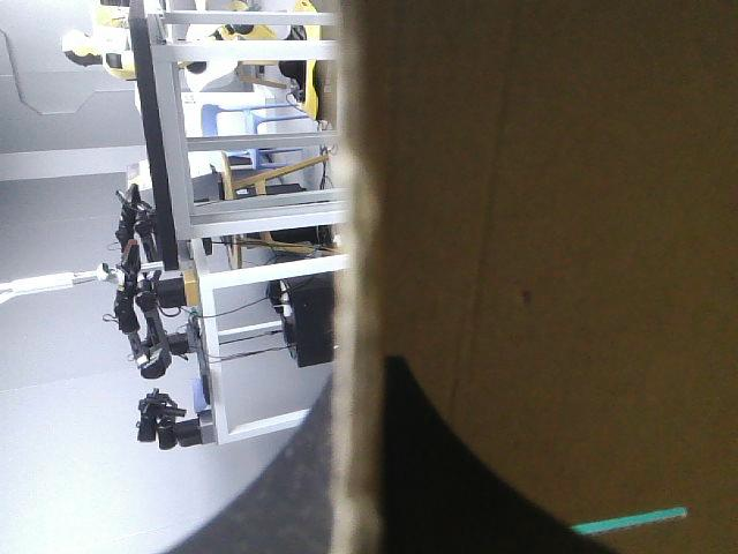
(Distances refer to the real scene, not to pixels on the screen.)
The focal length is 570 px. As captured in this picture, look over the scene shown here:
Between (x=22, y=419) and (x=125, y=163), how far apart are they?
2596 mm

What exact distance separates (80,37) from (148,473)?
88.17 inches

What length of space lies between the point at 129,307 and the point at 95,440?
4.702 feet

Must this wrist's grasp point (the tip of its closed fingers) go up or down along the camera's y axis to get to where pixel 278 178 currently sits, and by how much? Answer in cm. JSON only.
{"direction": "up", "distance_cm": 48.6}

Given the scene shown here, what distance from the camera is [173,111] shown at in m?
1.63

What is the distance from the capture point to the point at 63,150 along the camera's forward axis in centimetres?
471.5

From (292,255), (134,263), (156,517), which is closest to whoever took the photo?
(134,263)

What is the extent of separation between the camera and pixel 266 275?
6.170 feet

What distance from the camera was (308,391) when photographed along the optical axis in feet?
9.65

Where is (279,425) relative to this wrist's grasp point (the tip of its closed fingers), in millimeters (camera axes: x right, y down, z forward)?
(-313, 620, 1989)

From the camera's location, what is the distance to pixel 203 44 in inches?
62.61

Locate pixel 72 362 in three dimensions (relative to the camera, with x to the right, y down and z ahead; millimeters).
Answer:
(-1596, 625, 3146)

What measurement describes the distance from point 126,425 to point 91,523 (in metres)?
0.50

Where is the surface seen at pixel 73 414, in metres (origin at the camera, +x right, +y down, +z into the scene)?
(-1.453, 0.831, 2.877)

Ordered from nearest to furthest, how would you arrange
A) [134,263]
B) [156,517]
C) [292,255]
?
[134,263], [156,517], [292,255]

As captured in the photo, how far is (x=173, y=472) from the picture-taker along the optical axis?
267.5 cm

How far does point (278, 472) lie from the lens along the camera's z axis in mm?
76

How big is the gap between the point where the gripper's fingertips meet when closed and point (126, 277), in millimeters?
1742

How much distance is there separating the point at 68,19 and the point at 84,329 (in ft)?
8.01

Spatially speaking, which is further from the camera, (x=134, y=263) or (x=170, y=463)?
(x=170, y=463)

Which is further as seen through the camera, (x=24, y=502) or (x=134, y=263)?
(x=24, y=502)

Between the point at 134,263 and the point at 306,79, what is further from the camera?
the point at 306,79

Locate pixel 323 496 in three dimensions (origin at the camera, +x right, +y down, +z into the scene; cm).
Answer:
(-0.5, 3.0, 7.0)

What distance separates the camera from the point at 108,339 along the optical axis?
10.848 ft

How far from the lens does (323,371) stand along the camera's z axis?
118.19 inches

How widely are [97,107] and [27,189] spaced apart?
33.36 inches

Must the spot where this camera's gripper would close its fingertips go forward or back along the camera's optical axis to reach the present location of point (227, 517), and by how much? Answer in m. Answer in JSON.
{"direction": "back", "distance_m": 0.054}
